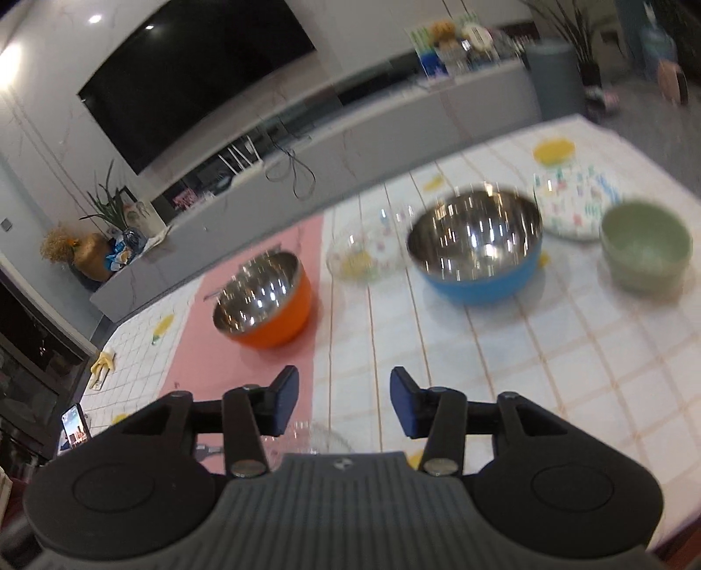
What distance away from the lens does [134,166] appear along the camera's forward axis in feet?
4.740

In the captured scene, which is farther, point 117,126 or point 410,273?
point 117,126

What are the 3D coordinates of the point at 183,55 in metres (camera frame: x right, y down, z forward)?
(-0.753, -1.117, 1.083)

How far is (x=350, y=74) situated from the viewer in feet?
4.333

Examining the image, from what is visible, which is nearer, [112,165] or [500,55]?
[500,55]

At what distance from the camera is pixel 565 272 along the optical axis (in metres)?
0.259

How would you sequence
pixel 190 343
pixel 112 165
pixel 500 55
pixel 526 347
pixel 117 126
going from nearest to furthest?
pixel 526 347
pixel 190 343
pixel 500 55
pixel 117 126
pixel 112 165

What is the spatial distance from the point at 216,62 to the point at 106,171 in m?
0.988

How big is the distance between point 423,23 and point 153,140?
1.475 metres

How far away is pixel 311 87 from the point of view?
4.455 ft

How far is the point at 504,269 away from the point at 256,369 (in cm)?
28.9

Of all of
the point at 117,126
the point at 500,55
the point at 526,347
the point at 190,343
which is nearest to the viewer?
the point at 526,347

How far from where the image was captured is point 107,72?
1.040 meters

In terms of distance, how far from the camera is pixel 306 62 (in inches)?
49.74

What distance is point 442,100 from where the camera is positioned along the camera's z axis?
1196 mm

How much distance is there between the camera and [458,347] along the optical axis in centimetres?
26.9

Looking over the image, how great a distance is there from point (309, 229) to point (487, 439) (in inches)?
17.19

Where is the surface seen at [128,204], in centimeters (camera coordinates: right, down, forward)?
(-137.1, -57.4, 168.9)

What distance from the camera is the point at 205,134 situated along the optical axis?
1468 mm

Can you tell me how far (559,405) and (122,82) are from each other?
1.956 metres

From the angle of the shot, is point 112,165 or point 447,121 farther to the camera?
point 112,165

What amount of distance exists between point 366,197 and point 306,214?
1.063 meters

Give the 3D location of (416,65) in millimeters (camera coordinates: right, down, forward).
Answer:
(354, -1150, 1319)
